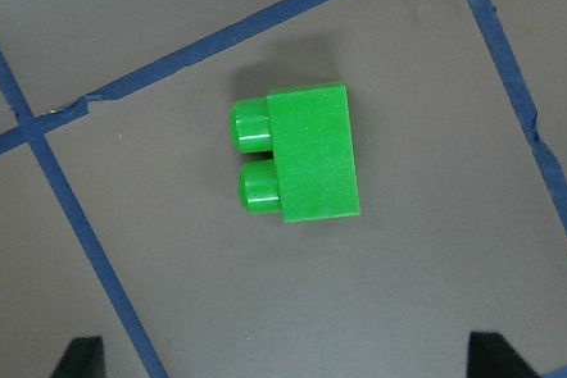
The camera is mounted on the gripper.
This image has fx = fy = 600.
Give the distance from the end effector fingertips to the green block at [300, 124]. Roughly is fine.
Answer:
Approximately 14 cm
